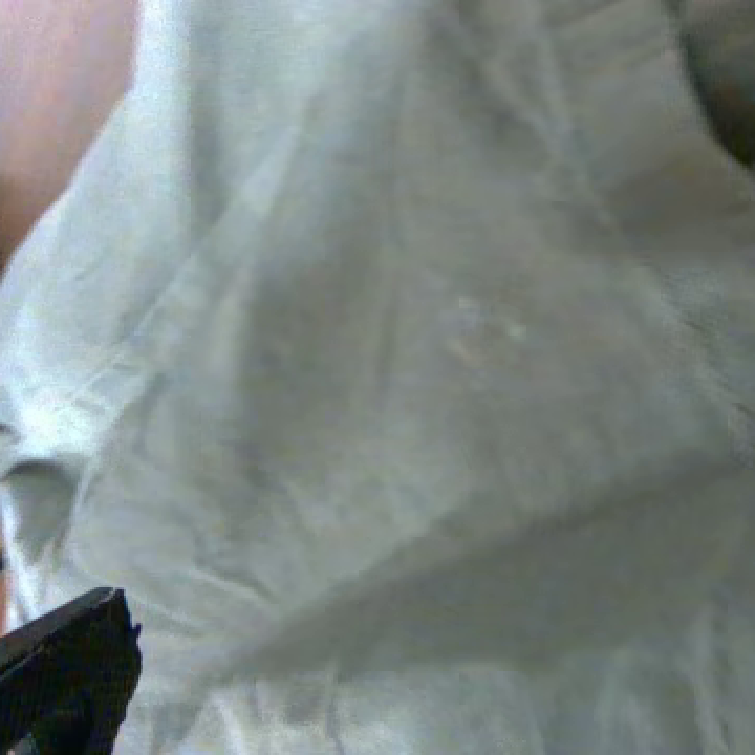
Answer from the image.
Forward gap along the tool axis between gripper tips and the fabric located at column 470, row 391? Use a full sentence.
The approach depth from the fingertips to the fabric located at column 470, row 391 is about 4.9 cm.

